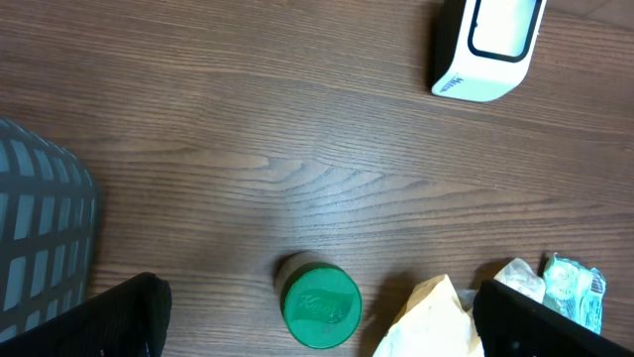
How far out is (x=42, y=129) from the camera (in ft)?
0.991

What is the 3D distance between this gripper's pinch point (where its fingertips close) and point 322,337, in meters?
0.188

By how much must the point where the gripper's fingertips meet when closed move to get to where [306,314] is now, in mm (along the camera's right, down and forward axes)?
(-9, 74, 161)

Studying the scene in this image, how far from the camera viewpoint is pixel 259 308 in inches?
12.95

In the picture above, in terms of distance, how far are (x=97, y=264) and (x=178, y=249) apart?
0.074 meters

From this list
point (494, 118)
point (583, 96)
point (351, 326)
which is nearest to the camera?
point (351, 326)

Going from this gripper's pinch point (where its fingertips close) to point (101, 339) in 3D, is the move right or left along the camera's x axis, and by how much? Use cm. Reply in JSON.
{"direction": "left", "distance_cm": 4.7}

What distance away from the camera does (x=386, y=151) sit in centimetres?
37.0

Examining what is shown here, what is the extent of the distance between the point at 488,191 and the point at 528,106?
0.422 feet

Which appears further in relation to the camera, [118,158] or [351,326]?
[118,158]

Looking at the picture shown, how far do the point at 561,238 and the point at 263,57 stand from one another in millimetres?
431

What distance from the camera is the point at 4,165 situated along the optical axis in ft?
0.506

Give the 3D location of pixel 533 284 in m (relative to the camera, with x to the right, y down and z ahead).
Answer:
(0.238, 0.116, 0.352)

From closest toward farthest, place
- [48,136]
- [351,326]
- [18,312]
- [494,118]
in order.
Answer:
1. [18,312]
2. [351,326]
3. [48,136]
4. [494,118]

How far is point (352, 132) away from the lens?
36.4 centimetres

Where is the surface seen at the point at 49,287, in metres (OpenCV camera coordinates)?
(-0.174, 0.069, 0.205)

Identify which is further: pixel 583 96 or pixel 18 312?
pixel 583 96

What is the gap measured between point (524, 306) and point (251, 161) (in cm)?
29.4

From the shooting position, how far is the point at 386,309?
1.169ft

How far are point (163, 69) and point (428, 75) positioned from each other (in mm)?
298

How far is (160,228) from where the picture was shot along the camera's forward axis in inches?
12.46

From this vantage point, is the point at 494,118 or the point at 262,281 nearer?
the point at 262,281

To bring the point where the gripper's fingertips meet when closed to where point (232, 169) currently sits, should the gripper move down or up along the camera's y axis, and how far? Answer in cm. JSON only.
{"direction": "up", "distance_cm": 4.5}

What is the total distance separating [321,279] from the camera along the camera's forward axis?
0.854ft

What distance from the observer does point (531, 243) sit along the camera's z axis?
40.0 cm

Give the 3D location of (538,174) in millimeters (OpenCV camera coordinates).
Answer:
(282, -7, 410)

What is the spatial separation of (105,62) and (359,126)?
0.882 ft
